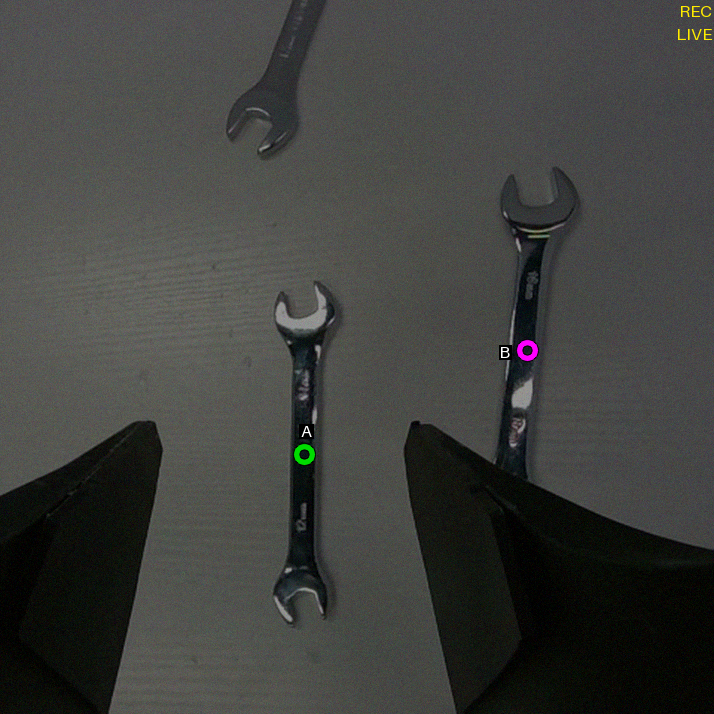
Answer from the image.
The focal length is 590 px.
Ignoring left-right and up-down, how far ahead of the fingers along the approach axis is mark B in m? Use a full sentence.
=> Mark B lies ahead of the gripper tips, along the gripper axis, by 0.081 metres.
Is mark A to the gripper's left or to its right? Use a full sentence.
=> The side of the gripper that mark A is on is the right.
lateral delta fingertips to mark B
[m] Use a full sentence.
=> Seen from the wrist camera, mark B is offset from the fingertips by 0.104 metres right.
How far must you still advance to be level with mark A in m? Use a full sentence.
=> The approach-axis offset between the TCP and mark A is 0.054 metres.
